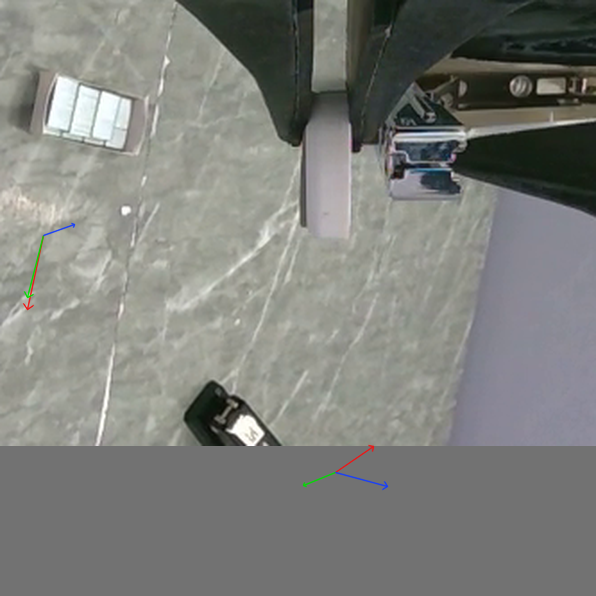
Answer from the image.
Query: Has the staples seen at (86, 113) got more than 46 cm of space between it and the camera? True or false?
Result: False.
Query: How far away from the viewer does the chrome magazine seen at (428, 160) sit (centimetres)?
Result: 15.6
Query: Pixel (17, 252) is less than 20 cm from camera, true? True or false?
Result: False.
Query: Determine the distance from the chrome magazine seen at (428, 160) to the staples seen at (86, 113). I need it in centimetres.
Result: 23.1
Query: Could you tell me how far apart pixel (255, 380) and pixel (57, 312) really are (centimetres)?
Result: 18.0
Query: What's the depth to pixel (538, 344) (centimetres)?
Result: 79.3
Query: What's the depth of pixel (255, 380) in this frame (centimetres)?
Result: 50.2
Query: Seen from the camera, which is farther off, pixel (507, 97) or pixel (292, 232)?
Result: pixel (292, 232)
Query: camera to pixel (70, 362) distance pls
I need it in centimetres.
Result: 37.5
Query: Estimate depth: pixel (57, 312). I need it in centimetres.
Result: 36.2
